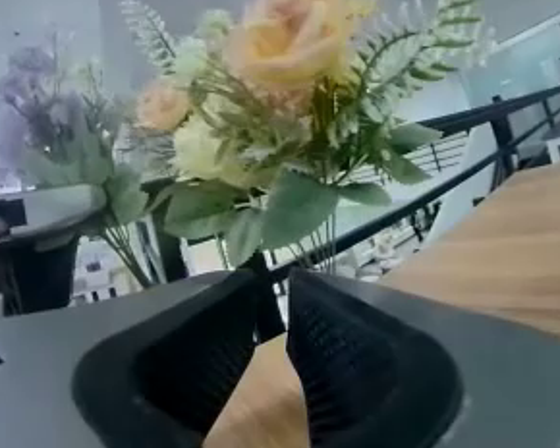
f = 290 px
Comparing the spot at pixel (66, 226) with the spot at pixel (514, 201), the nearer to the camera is the spot at pixel (66, 226).
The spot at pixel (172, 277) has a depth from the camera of 0.55 m.
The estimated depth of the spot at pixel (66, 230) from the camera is 0.19 m.
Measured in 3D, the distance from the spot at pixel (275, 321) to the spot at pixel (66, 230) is 0.49 m.
